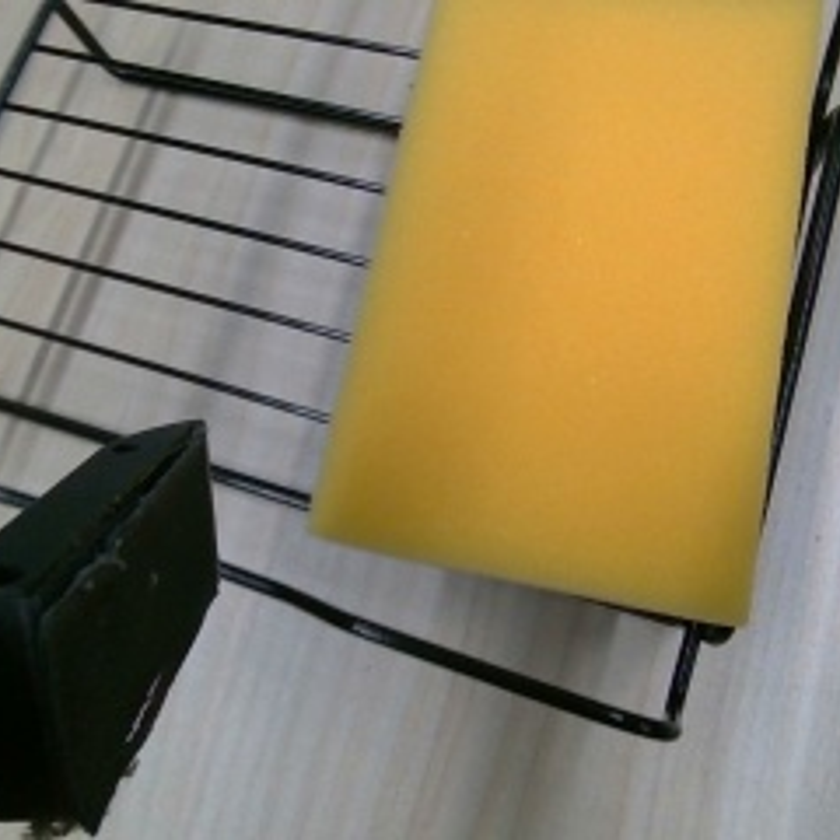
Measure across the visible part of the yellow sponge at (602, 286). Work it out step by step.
Actual span: about 7.2 cm
Endpoints: (378, 246), (788, 320)
Span in the image = sqrt((788 - 378)^2 + (320 - 246)^2) = 417 px
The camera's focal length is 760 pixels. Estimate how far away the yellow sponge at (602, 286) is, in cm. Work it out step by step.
Distance from the camera = focal length * actual span / span in the image = 760 * 7.2 / 417 = 13.1 cm
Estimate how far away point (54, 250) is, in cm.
22.0
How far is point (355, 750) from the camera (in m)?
0.178
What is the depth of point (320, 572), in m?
0.188
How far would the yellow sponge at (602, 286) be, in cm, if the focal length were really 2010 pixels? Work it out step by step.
Distance from the camera = focal length * actual span / span in the image = 2010 * 7.2 / 417 = 34.7 cm
